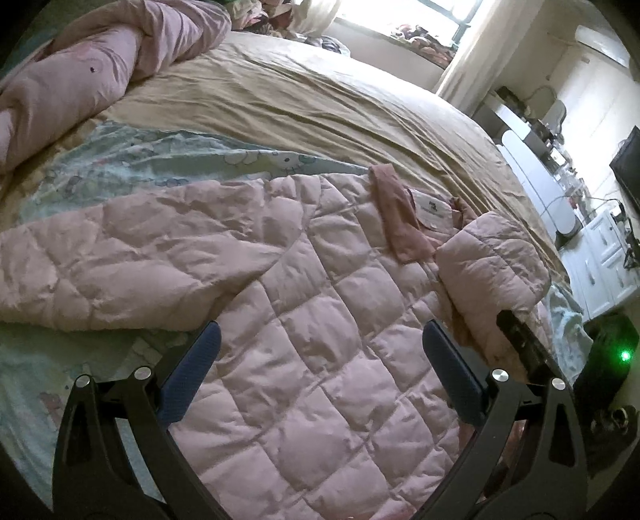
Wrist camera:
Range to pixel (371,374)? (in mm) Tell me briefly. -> The camera sees pixel (371,374) at a depth of 213 millimetres.
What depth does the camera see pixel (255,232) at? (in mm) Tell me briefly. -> Pixel (255,232) lies at roughly 250 millimetres from the camera.
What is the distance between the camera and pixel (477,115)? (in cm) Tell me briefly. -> Looking through the camera, pixel (477,115) is about 197.6 centimetres away.
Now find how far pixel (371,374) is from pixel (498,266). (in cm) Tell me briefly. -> Measured in 3D, the distance from pixel (498,266) to pixel (371,374) is 19.3 centimetres.
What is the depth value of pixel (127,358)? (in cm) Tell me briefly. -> From the viewpoint of this photo, pixel (127,358) is 15.9 centimetres away.
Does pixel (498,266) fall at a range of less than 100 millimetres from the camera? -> nope
